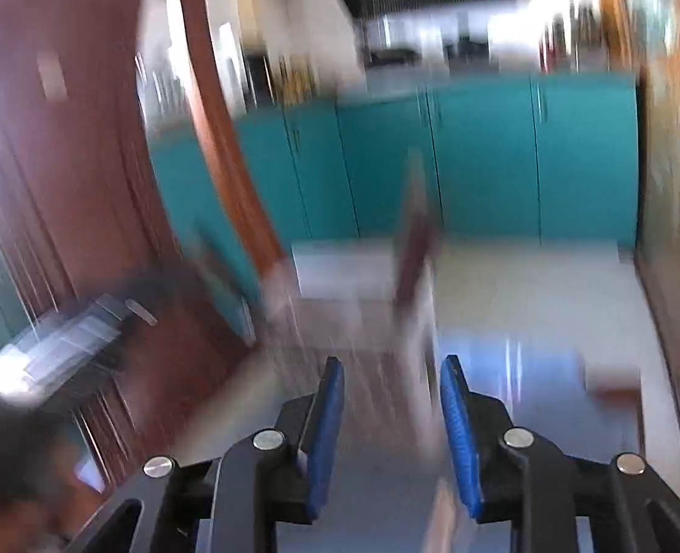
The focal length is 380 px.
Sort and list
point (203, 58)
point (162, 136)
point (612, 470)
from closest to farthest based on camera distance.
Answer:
1. point (612, 470)
2. point (203, 58)
3. point (162, 136)

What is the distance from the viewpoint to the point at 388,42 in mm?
1509

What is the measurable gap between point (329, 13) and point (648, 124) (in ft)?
5.811

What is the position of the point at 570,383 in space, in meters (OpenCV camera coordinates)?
(0.224, 0.108, 0.313)

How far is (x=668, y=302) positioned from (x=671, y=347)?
154 millimetres

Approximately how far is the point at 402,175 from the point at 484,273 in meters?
0.549

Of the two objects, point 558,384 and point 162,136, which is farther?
point 162,136

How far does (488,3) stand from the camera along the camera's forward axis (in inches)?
54.53

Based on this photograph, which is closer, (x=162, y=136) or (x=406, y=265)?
(x=406, y=265)

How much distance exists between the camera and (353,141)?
161.3cm

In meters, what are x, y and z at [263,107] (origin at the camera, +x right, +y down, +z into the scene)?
(-0.284, -0.588, 1.225)

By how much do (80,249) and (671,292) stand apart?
1.300 metres

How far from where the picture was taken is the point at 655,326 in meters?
0.884

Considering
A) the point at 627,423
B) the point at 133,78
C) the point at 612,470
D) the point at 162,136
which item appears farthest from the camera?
the point at 162,136

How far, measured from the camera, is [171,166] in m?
0.943

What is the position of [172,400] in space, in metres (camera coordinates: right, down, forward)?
(-0.161, 0.115, 0.320)

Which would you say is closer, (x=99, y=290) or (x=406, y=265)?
(x=406, y=265)

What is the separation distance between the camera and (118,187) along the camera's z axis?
0.300 metres

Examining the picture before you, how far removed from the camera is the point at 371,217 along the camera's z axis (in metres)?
1.755

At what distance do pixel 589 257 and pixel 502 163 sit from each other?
558 mm

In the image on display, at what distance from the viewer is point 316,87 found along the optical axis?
2.064 meters

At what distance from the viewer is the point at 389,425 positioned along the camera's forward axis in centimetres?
30.9

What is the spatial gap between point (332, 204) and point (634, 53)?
4.780 feet
